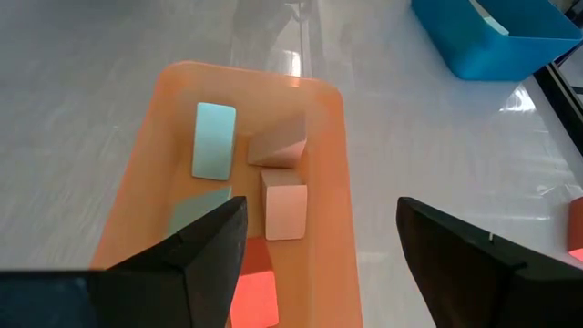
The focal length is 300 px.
On which side of the red block near x=250, y=296 do the gripper's jaws appear in the photo, left or right?
right
Could you check if the orange tray near x=328, y=183 is to the left or right of the light blue block near x=214, y=140 in this image?
right
Along the gripper's pointing axis, does a displacement of 290 mm bring the fingertips beyond the plane level with the light blue block near x=214, y=140? Yes or no?
yes
When the red block near x=250, y=296 is moved to the orange tray near x=328, y=183, is the motion up or down in the image?
up
